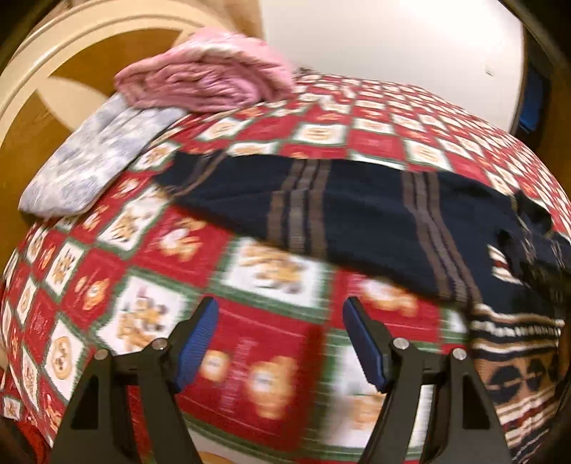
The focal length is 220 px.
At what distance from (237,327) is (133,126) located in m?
0.512

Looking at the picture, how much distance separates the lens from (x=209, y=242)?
192mm

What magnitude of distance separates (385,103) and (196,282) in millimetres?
672

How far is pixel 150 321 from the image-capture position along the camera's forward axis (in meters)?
0.144

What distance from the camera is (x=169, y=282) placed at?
0.166m

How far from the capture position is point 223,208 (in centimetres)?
21.1

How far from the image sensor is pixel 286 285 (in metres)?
0.161

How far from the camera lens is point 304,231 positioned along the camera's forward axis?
0.610 feet

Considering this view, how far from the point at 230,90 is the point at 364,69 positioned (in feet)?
4.719

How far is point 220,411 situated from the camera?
10.5 cm

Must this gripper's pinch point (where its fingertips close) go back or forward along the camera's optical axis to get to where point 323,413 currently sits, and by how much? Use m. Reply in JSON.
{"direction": "back", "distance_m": 0.028}

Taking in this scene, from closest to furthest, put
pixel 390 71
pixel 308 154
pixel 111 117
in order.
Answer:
pixel 308 154 < pixel 111 117 < pixel 390 71

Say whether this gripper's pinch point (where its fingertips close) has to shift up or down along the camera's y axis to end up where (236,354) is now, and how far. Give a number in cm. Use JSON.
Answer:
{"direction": "down", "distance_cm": 3.9}

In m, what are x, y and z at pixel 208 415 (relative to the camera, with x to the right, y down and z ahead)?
(-0.045, 0.111, 0.102)

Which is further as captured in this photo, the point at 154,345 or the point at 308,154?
the point at 308,154

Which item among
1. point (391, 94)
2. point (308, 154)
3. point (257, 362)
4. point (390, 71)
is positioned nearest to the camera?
point (257, 362)

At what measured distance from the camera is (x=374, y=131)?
0.338m

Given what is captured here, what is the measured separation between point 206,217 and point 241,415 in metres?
0.182

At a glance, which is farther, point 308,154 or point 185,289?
point 308,154

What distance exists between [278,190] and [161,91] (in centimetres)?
48.3

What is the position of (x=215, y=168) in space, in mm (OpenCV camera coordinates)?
(-84, -98, 266)

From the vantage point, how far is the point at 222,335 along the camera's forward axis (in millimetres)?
139

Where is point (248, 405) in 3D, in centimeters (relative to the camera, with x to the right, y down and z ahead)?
(-1.9, 10.2, 10.8)

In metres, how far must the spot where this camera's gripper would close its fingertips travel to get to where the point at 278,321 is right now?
0.024

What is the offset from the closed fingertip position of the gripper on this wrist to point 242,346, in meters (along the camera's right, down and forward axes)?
(-0.025, 0.034, 0.004)

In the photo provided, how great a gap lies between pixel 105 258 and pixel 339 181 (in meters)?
0.282
